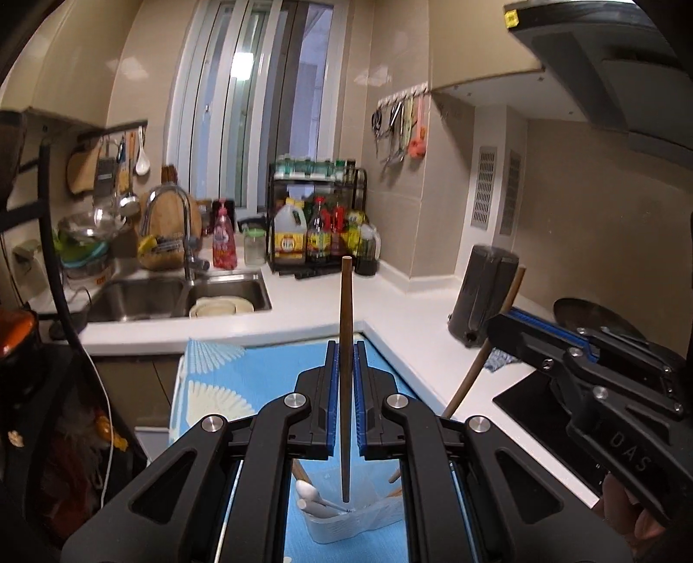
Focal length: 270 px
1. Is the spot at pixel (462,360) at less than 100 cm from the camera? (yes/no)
Yes
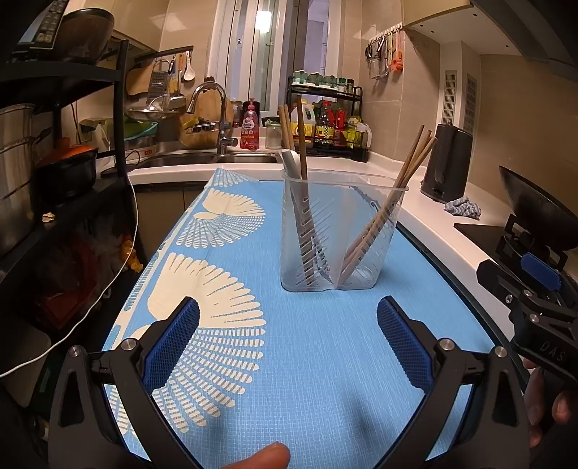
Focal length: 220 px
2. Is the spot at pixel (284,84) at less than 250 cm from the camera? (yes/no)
Yes
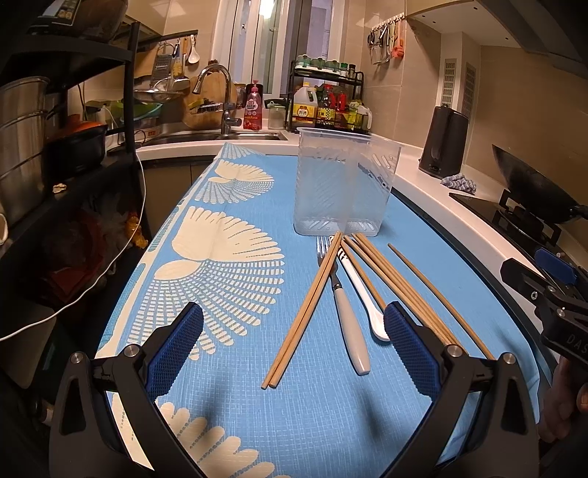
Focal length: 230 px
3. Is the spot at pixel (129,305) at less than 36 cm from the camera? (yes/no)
Yes
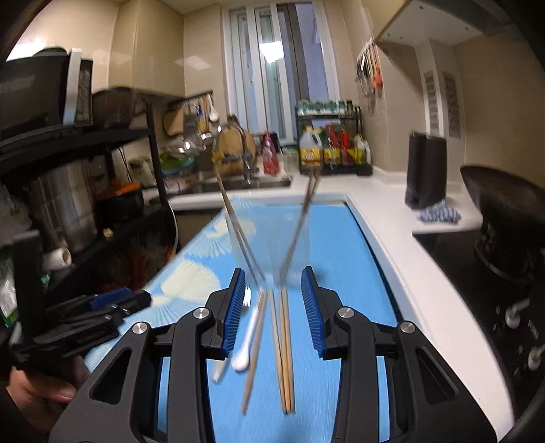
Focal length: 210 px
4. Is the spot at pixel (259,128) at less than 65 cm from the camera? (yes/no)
No
